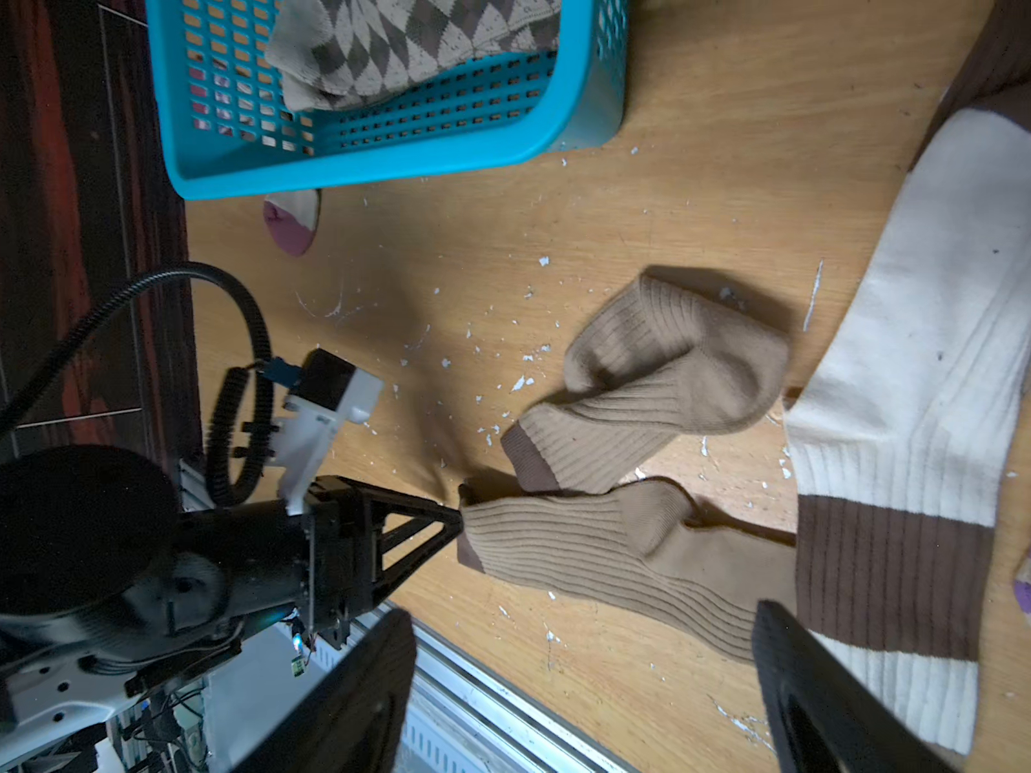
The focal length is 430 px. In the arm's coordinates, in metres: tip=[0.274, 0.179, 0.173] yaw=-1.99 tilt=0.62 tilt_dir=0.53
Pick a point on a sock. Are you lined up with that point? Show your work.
Sock: pixel (679, 367)
Spot straight below the gripper: (722, 449)
Error right in the image ≈ -0.022 m
Error up in the image ≈ 0.042 m
Image right, in the arm's axes = (cos(yaw), sin(yaw)) = (cos(-1.99), sin(-1.99)) = (-0.407, -0.913)
Image up, in the arm's axes = (-sin(yaw), cos(yaw)) = (0.913, -0.407)
Move = error right · image right + error up · image up = -0.022 · (-0.407, -0.913) + 0.042 · (0.913, -0.407) = (0.047, 0.003) m
New position = tip + move = (0.274, 0.179) + (0.047, 0.003) = (0.321, 0.182) m
Distance to move = √(0.047² + 0.003²) = 0.047 m
Lined up (within 0.02 m)? 0.047 ≥ 0.02, so no
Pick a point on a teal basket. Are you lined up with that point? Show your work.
Teal basket: pixel (572, 80)
Spot straight below the gripper: (722, 449)
Error right in the image ≈ -0.039 m
Error up in the image ≈ 0.141 m
Image right, in the arm's axes = (cos(yaw), sin(yaw)) = (cos(-1.99), sin(-1.99)) = (-0.407, -0.913)
Image up, in the arm's axes = (-sin(yaw), cos(yaw)) = (0.913, -0.407)
Move = error right · image right + error up · image up = -0.039 · (-0.407, -0.913) + 0.141 · (0.913, -0.407) = (0.145, -0.022) m
New position = tip + move = (0.274, 0.179) + (0.145, -0.022) = (0.419, 0.157) m
Distance to move = √(0.145² + (-0.022)²) = 0.147 m
Lined up (within 0.02 m)? 0.147 ≥ 0.02, so no
